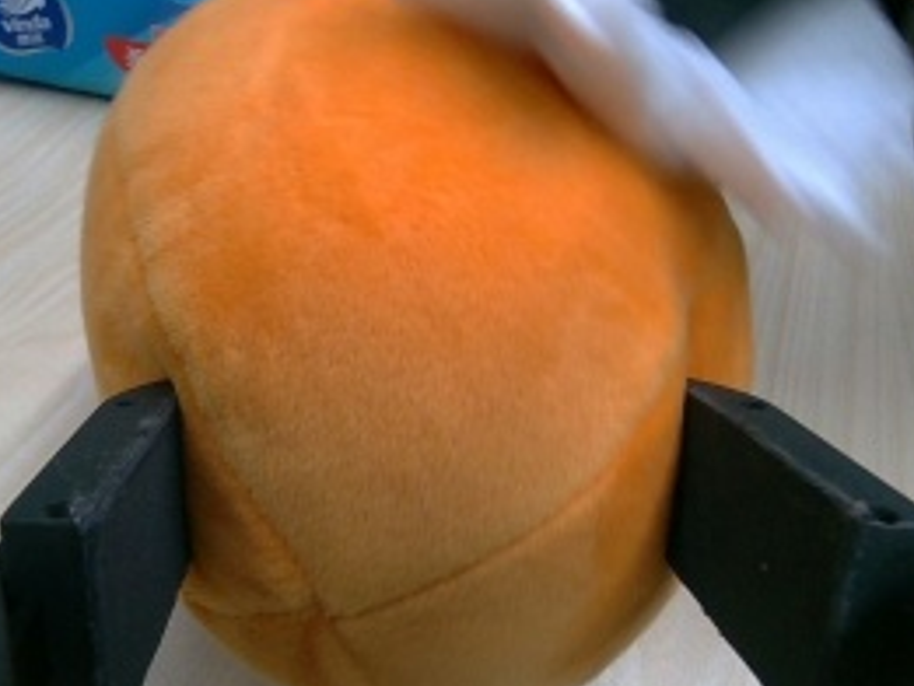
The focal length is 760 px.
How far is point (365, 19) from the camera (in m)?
0.088
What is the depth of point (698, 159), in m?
0.097
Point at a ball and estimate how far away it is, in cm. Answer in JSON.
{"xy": [407, 348], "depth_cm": 7.3}
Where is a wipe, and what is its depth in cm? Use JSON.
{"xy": [674, 78], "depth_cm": 9.7}
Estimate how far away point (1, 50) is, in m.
0.283
